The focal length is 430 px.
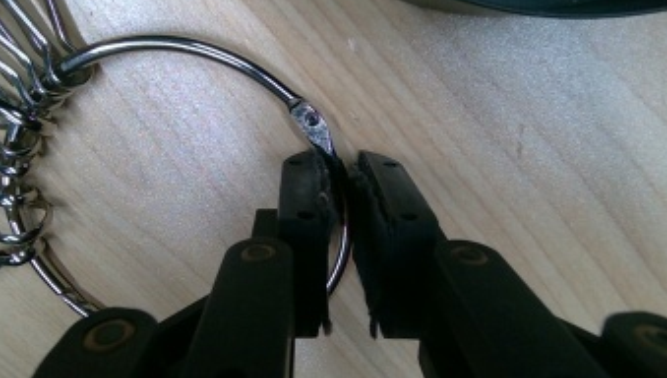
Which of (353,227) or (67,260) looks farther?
(67,260)

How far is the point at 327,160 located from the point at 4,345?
11.5 cm

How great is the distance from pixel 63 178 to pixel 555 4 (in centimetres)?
12.4

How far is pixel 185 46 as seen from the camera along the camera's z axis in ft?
0.303

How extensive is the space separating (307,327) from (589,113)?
0.084m

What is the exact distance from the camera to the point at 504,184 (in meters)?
0.113

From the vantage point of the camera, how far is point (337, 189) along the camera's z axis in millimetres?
95

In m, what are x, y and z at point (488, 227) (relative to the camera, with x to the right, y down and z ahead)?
(0.041, 0.010, 0.118)

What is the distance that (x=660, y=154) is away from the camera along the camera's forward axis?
0.112 m

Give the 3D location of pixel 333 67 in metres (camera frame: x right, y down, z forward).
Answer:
(0.000, -0.028, 0.099)

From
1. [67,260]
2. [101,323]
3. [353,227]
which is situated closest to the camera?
[101,323]

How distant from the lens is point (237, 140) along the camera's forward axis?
105mm

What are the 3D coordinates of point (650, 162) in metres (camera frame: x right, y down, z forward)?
(0.079, -0.007, 0.112)

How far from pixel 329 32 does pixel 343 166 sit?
3.1 centimetres

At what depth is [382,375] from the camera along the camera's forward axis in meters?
0.137

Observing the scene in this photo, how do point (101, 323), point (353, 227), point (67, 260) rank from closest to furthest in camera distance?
point (101, 323) < point (353, 227) < point (67, 260)

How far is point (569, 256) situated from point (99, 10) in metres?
0.135

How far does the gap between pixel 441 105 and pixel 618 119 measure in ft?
0.141

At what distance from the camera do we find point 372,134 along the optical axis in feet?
0.348

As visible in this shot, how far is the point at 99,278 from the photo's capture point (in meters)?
0.117

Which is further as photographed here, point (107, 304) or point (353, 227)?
point (107, 304)

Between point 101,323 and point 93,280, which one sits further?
point 93,280

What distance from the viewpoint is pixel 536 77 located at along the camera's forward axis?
10.2 cm
